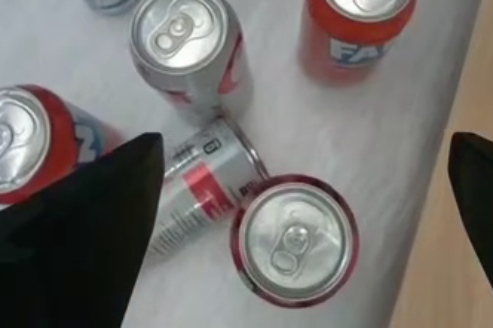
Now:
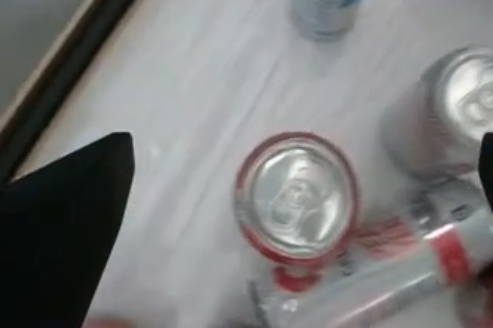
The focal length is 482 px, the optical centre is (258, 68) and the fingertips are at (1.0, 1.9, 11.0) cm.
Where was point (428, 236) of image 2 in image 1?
[181, 172]
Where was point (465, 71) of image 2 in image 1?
[158, 7]
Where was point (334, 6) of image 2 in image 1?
out of view
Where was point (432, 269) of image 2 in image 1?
[196, 202]
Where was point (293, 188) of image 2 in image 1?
out of view
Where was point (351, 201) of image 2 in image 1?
[51, 135]
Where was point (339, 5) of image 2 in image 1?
out of view
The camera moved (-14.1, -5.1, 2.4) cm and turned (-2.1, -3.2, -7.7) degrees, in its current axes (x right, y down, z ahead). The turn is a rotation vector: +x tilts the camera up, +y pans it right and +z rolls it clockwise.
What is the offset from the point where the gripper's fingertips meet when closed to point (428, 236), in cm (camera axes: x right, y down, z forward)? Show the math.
In image 1: (181, 172)
Lens distortion: small
Without the rotation = (181, 172) rotated by (2.1, 3.2, 7.7) degrees = (197, 144)
Parallax in x = 197 - 428 = -231 px
Pixels from centre = 197 - 258 = -61 px
Depth = (focal length * move right - pixels from centre * move ahead) / parallax = (482 * (-14.1) - (-61) * 2.4) / (-231) = (-6796.2 - (-146.4)) / (-231) = -6649.8 / (-231) = 28.8 cm
Right of the camera = (x - centre x) * depth / focal length = (428 - 258) * 28.8 / 482 = 10.2 cm
Down from the camera = (y - centre y) * depth / focal length = (236 - 68) * 28.8 / 482 = 10.0 cm
From the fingertips = (right, down, depth) - fingertips = (10.2, 10.0, 28.8) - (1.0, 1.9, 11.0) = (9.2, 8.1, 17.8) cm
Between the fingers? no
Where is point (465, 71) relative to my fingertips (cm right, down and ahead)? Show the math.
In image 1: (158, 7)
Lens distortion: small
Without the rotation = (158, 7) rotated by (2.1, 3.2, 7.7) degrees = (195, -21)
Parallax in x = 195 - 465 = -270 px
Pixels from centre = 195 - 258 = -63 px
Depth = (focal length * move right - pixels from centre * move ahead) / parallax = (482 * (-14.1) - (-63) * 2.4) / (-270) = (-6796.2 - (-151.2)) / (-270) = -6645 / (-270) = 24.6 cm
Right of the camera = (x - centre x) * depth / focal length = (465 - 258) * 24.6 / 482 = 10.6 cm
Down from the camera = (y - centre y) * depth / focal length = (71 - 68) * 24.6 / 482 = 0.2 cm
From the fingertips = (right, down, depth) - fingertips = (10.6, 0.2, 24.6) - (1.0, 1.9, 11.0) = (9.6, -1.7, 13.6) cm
Between the fingers? no
